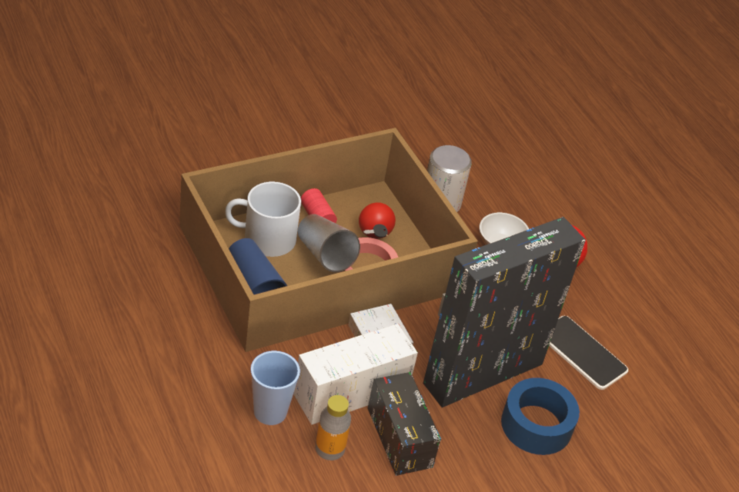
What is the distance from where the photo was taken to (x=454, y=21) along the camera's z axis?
2.74 m

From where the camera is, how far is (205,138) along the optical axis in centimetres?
236.4

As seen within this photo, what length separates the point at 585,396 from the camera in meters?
2.04

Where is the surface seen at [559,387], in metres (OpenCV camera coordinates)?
(0.294, 0.219, 1.984)

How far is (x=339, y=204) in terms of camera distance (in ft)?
7.48

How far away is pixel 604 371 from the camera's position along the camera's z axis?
207.2 cm

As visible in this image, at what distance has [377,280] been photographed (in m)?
2.04

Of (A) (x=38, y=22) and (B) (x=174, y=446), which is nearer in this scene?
(B) (x=174, y=446)

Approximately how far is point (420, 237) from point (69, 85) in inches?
29.10

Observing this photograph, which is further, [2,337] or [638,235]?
[638,235]

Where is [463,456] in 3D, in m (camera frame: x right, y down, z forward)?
(0.142, 0.317, 1.927)

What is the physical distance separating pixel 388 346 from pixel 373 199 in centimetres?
43.6

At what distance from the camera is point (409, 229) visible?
2258 mm

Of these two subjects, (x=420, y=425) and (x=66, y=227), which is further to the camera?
(x=66, y=227)

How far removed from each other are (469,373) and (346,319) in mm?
236

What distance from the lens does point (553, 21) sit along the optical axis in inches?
109.62

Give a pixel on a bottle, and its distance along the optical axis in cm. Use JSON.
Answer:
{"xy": [333, 429], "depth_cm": 183.8}

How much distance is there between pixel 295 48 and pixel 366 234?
0.56 m
